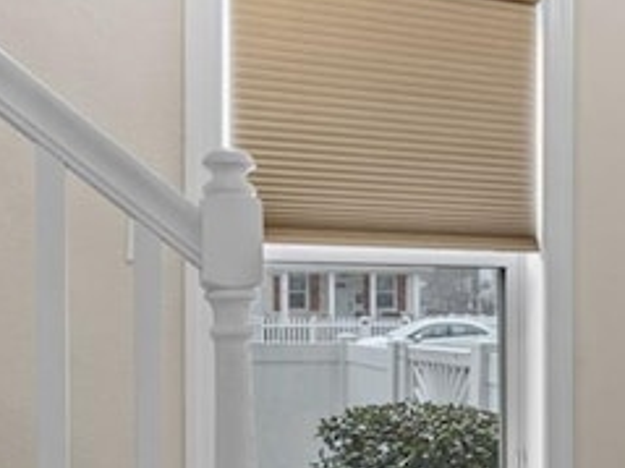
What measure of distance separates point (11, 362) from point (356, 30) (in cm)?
121

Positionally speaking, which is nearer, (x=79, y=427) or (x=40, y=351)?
(x=40, y=351)

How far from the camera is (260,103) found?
243 centimetres

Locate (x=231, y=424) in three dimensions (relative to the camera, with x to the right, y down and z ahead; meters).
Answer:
(-0.10, 0.26, 1.23)

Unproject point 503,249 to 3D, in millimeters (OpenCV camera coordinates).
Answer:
(559, 43, 2540)

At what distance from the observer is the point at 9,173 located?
91.2 inches

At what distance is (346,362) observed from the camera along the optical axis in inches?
99.6

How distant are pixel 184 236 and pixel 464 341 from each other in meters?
1.52

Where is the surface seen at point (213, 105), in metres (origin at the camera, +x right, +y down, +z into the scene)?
(-0.23, -0.32, 2.40)

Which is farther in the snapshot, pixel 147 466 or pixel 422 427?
pixel 422 427

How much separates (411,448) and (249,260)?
1494 mm

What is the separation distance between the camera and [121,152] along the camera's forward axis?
126 centimetres

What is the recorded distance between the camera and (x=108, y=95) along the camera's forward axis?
2378 mm

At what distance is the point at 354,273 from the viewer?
2547 millimetres

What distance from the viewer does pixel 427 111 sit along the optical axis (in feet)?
8.25

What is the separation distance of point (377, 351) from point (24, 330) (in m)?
0.90

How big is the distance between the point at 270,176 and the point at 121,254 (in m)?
0.42

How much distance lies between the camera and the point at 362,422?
2.54m

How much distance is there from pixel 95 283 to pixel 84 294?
0.11ft

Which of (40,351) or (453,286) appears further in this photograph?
(453,286)

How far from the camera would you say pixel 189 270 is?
7.84ft
